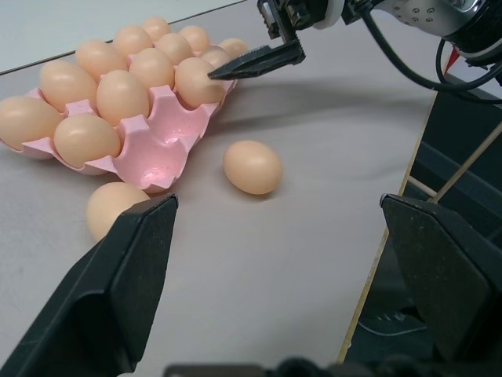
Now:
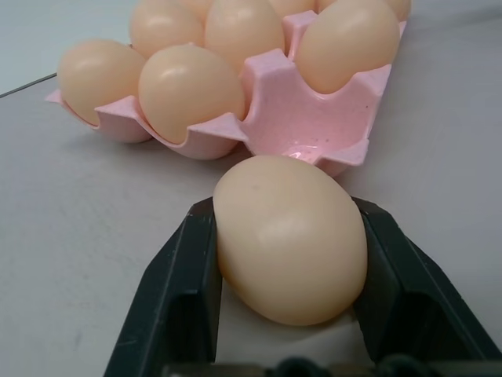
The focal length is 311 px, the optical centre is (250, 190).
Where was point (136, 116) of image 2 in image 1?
[52, 152]
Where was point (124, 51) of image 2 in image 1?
[42, 106]
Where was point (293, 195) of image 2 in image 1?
[133, 202]
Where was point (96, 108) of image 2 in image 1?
[22, 143]
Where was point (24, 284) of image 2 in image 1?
out of view
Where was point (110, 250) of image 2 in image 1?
[35, 226]
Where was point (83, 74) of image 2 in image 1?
[14, 120]
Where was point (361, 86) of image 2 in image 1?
[181, 144]
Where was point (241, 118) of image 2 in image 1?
[116, 156]
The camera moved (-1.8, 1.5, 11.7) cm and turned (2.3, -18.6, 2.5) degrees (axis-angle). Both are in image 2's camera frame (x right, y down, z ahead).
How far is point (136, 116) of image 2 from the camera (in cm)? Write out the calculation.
Match in image 1: (52, 152)
Lens distortion: small
With the camera's turn undone = (52, 152) rotated by (-2.3, 18.6, -2.5) degrees = (173, 174)
Parallax in y = 174 − 116 = 58 px
Pixels from centre = 174 − 190 = -16 px
Depth = (focal length × move down − pixels from centre × move ahead) / parallax = (311 × 1.5 − (-16) × 11.7) / 58 = (466.5 − (-187.2)) / 58 = 653.7 / 58 = 11.3 cm
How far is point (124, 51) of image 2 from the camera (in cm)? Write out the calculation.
Match in image 1: (42, 106)
Lens distortion: small
With the camera's turn undone = (42, 106) rotated by (-2.3, 18.6, -2.5) degrees = (164, 136)
Parallax in y = 136 − 51 = 85 px
Pixels from centre = 136 − 190 = -54 px
Depth = (focal length × move down − pixels from centre × move ahead) / parallax = (311 × 1.5 − (-54) × 11.7) / 85 = (466.5 − (-631.8)) / 85 = 1098.3 / 85 = 12.9 cm
